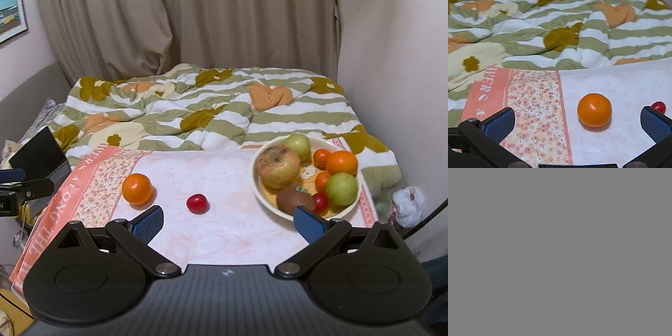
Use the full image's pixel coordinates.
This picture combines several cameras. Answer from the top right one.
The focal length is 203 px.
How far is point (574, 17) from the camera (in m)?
0.97
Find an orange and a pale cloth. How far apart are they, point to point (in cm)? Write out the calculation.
Orange: pixel (594, 110), depth: about 31.7 cm
Pale cloth: pixel (626, 88), depth: about 40.6 cm
Gap across the image: about 7.7 cm
Depth gap = 40.6 - 31.7 = 8.9 cm
Straight-line distance = sqrt(gap across the image^2 + depth gap^2) = sqrt(7.7^2 + 8.9^2) = 11.8 cm
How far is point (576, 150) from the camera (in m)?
0.30
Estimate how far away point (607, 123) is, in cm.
33.0
